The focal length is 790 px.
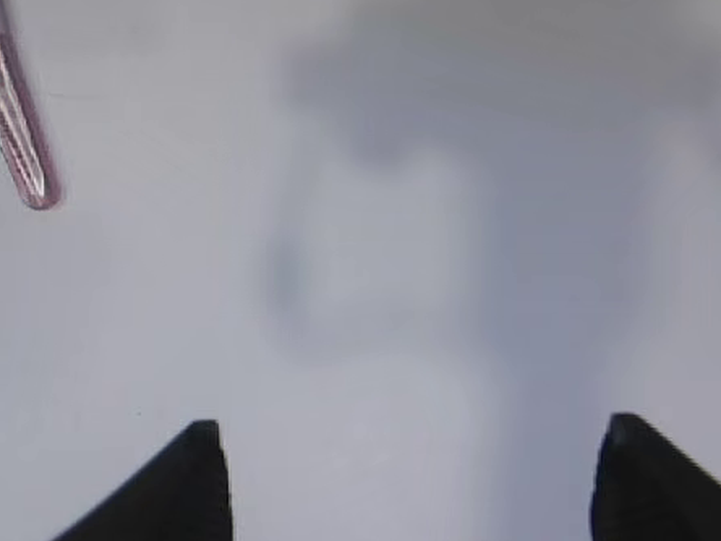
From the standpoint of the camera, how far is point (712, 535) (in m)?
0.082

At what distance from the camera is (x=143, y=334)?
13.16 inches

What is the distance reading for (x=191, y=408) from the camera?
335mm

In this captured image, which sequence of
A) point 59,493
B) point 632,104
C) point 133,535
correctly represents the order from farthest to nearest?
point 59,493, point 632,104, point 133,535

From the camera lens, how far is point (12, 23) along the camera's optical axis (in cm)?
32.8

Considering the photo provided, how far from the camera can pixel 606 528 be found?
0.365 ft

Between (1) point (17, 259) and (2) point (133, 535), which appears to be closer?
(2) point (133, 535)

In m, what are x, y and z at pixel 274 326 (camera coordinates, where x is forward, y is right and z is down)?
(0.329, -0.035, 0.023)

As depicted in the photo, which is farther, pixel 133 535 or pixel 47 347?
pixel 47 347

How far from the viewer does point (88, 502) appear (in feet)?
1.123

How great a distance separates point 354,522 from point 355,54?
192 mm

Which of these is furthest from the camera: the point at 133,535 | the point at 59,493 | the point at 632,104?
the point at 59,493

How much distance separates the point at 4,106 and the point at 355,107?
0.457 feet

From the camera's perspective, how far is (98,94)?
0.328 metres

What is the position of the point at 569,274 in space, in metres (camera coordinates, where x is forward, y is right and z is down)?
(0.317, 0.085, 0.002)

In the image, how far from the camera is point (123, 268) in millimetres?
333

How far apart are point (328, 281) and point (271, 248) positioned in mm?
27

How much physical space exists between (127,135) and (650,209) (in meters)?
0.212

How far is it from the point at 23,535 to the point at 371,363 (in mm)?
163

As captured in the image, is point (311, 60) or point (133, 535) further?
point (311, 60)

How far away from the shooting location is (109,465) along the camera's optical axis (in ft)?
1.115

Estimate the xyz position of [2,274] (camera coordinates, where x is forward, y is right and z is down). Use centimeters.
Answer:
(33.7, -14.5, 0.2)

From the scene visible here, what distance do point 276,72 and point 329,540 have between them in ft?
0.636
